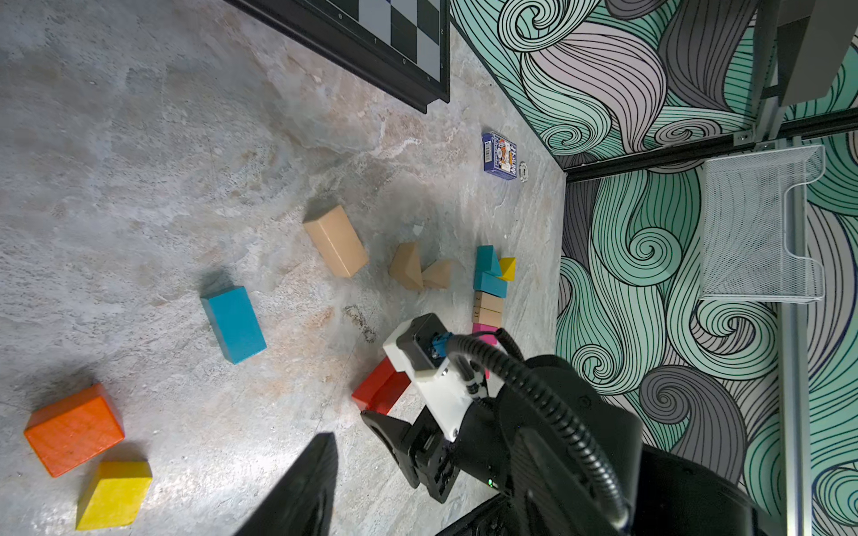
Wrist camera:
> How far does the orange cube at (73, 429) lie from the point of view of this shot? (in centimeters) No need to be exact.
16 cm.
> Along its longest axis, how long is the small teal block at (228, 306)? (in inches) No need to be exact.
2 in.
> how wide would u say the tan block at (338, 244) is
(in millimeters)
38 mm.
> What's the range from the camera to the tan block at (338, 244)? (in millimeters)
279 mm.
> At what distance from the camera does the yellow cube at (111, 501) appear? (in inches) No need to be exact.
7 in.
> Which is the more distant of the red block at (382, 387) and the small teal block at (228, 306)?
The red block.
